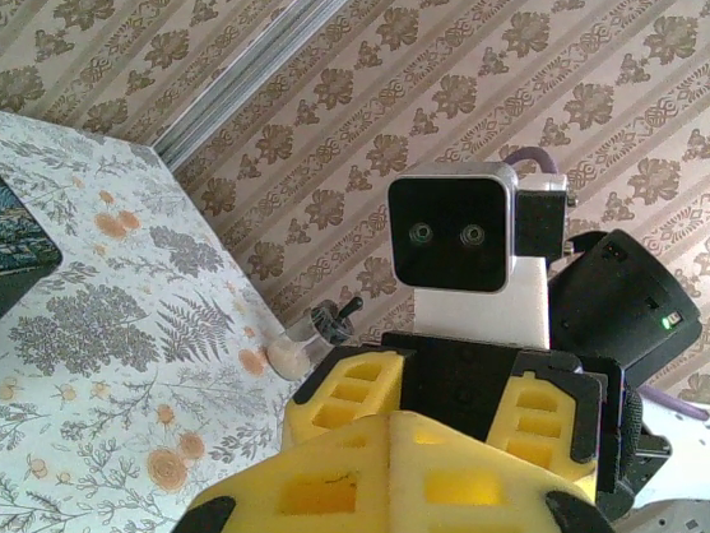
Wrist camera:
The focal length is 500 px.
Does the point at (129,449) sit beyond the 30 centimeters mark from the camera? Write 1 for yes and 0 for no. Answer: 1
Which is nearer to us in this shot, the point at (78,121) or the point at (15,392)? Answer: The point at (15,392)
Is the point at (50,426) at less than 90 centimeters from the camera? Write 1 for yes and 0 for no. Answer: 1
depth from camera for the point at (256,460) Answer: Approximately 54.2 centimeters
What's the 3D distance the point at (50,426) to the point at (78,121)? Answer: Approximately 48.0 centimeters
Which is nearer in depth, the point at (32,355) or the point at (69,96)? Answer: The point at (32,355)
